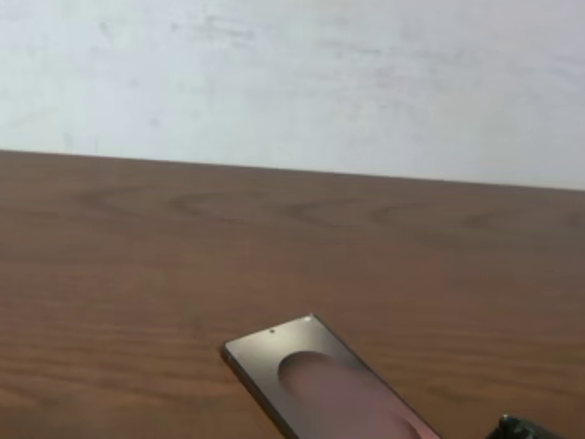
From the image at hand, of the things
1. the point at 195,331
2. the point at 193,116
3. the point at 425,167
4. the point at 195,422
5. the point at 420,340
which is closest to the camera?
the point at 195,422

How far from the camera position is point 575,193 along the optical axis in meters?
0.76

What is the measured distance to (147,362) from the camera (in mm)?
337

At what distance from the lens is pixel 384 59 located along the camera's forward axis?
620mm

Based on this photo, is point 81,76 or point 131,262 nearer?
point 131,262

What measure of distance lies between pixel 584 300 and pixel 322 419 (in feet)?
1.02

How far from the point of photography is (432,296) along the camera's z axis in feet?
1.54

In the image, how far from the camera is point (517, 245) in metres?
0.59

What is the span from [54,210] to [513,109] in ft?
1.72

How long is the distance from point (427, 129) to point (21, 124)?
44.9 cm

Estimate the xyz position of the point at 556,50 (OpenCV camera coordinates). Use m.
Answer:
(0.290, -0.186, 0.666)

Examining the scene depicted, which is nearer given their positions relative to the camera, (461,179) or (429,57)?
(429,57)

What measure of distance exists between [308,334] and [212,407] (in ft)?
0.29

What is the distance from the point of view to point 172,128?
0.60 m

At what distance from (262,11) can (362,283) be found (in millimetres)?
289

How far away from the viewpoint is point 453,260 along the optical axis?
1.745 ft

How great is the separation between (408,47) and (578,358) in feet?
1.16

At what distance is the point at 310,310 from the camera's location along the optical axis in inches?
16.47

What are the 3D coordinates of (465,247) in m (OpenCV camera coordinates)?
(0.165, 0.028, 0.562)

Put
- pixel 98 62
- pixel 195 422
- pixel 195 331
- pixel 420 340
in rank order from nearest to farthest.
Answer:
pixel 195 422
pixel 195 331
pixel 420 340
pixel 98 62

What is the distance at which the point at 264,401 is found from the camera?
322 mm

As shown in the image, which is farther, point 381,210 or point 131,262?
point 381,210

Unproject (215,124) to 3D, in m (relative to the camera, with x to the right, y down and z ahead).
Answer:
(-0.085, -0.102, 0.607)
